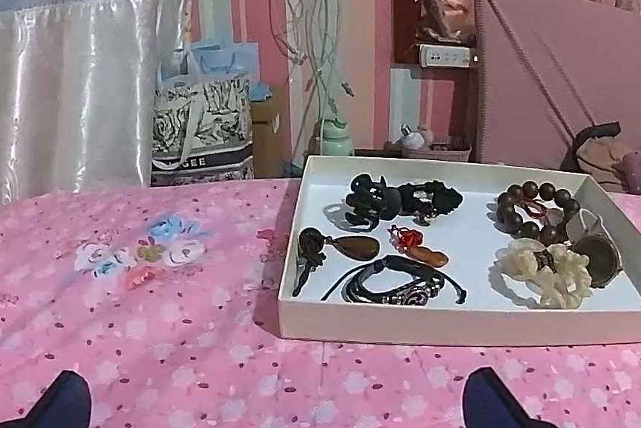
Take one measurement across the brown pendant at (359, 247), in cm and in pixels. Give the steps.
True size ≈ 4.6 cm
Edge pixels: (329, 242), (380, 251)
Apparent size = √((380 − 329)² + (251 − 242)²) = 52 px
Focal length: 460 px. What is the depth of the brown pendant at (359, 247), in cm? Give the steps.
Distance = focal length × true size / apparent size = 460 × 4.6 / 52 = 40.7 cm
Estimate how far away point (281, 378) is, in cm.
28.7
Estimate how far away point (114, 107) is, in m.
0.727
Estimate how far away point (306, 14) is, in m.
1.195
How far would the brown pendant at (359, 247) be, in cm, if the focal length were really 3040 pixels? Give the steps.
Distance = focal length × true size / apparent size = 3040 × 4.6 / 52 = 268.9 cm
